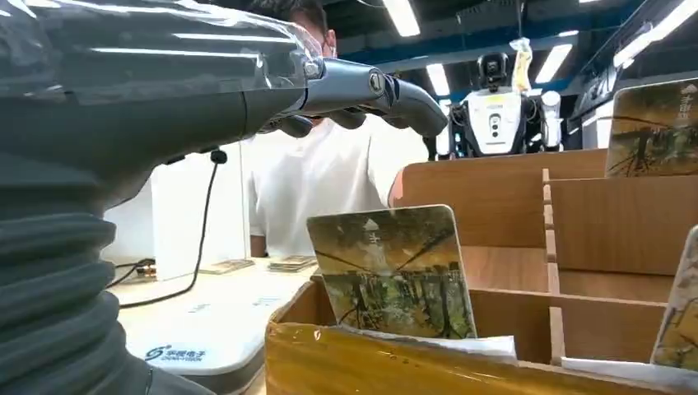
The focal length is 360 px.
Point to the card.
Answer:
(393, 271)

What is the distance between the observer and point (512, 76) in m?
1.99
